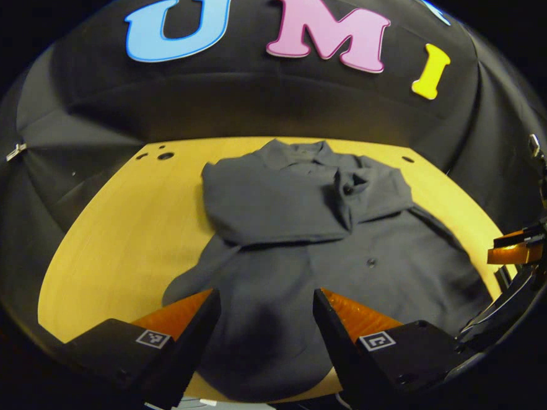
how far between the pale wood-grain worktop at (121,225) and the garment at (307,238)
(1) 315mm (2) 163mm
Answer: (1) 315mm
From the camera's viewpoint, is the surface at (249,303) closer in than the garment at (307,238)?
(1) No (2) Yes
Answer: (2) Yes
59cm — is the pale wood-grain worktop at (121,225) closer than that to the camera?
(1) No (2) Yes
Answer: (2) Yes
